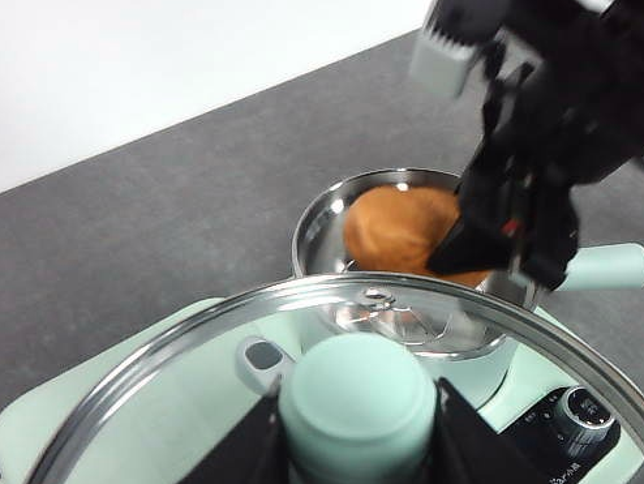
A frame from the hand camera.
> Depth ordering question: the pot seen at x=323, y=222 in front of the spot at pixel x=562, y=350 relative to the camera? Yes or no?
No
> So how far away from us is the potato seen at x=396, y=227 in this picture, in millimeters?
348 mm
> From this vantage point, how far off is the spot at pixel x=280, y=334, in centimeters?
38.4 cm
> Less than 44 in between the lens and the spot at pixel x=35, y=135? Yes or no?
Yes
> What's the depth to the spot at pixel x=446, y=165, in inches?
25.7 in
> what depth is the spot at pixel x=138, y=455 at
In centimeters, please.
33.4 cm
